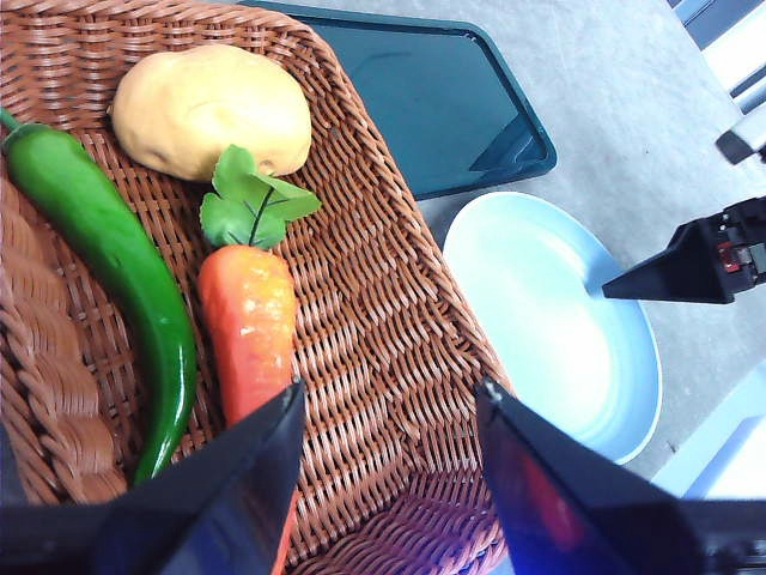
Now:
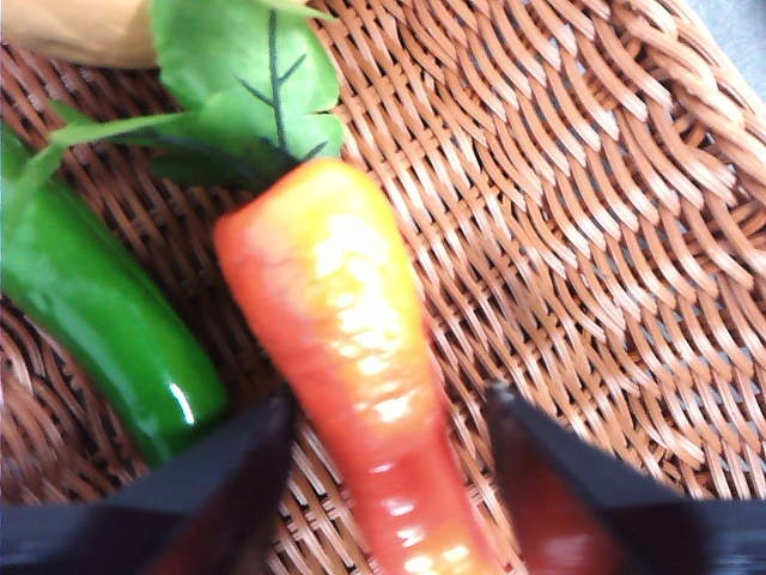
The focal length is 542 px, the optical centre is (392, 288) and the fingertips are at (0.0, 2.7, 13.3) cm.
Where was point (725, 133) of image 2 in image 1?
[435, 270]
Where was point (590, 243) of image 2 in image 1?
[379, 316]
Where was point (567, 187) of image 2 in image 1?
[372, 289]
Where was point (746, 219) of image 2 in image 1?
[441, 307]
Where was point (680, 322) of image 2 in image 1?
[415, 359]
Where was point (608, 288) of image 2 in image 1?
[385, 341]
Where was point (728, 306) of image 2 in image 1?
[434, 348]
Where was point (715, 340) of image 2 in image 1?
[430, 368]
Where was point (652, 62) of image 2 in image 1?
[411, 241]
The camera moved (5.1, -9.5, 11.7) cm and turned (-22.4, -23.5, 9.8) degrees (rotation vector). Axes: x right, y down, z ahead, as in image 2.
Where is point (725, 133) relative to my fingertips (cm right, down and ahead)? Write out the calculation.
Same point in image 1: (435, 270)
Lens distortion: small
Corrected for the turn = (435, 270) rotated by (22.4, 23.5, -9.8) degrees = (675, -10)
Disparity in y = -10 − 133 = -143 px
Pixels from centre = -10 − 288 = -298 px
Depth = (focal length × move down − pixels from centre × move ahead) / disparity = (542 × (-9.5) − (-298) × 11.7) / (-143) = (-5149 − (-3486.6)) / (-143) = -1662.4 / (-143) = 11.6 cm
Right of the camera = (x − centre x) × depth / focal length = (725 − 392) × 11.6 / 542 = 7.1 cm
Down from the camera = (y − centre y) × depth / focal length = (133 − 288) × 11.6 / 542 = -3.3 cm
Offset = (right, down, depth) − fingertips = (7.1, -3.3, 11.6) − (0.0, 2.7, 13.3) = (7.1, -6.0, -1.7) cm
Between the fingers? no
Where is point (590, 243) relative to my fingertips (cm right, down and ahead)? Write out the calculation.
Same point in image 1: (379, 316)
Lens distortion: small
Corrected for the turn = (379, 316) rotated by (22.4, 23.5, -9.8) degrees = (606, 68)
Disparity in y = 68 − 243 = -175 px
Pixels from centre = 68 − 288 = -220 px
Depth = (focal length × move down − pixels from centre × move ahead) / disparity = (542 × (-9.5) − (-220) × 11.7) / (-175) = (-5149 − (-2574)) / (-175) = -2575 / (-175) = 14.7 cm
Right of the camera = (x − centre x) × depth / focal length = (590 − 392) × 14.7 / 542 = 5.4 cm
Down from the camera = (y − centre y) × depth / focal length = (243 − 288) × 14.7 / 542 = -1.2 cm
Offset = (right, down, depth) − fingertips = (5.4, -1.2, 14.7) − (0.0, 2.7, 13.3) = (5.4, -3.9, 1.4) cm
Between the fingers? no
